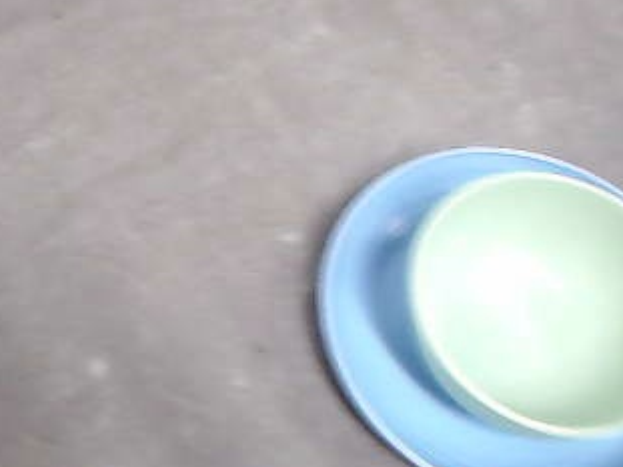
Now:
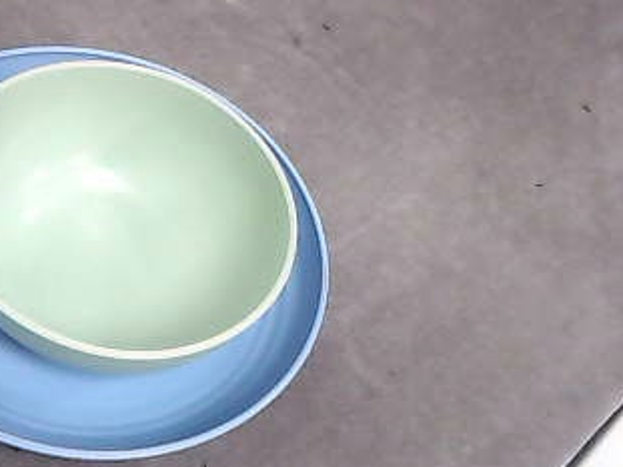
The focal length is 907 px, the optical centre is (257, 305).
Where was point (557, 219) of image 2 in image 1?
out of view
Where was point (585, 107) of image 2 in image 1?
out of view
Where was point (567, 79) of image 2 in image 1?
out of view
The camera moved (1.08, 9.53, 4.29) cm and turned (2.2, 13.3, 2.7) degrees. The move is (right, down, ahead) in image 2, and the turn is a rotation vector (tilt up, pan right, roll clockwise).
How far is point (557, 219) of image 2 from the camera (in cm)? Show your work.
Match in image 1: out of view, so can't triangulate
Estimated depth ≈ 49.3 cm
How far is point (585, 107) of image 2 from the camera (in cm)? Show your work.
Match in image 1: out of view, so can't triangulate
Estimated depth ≈ 54.9 cm
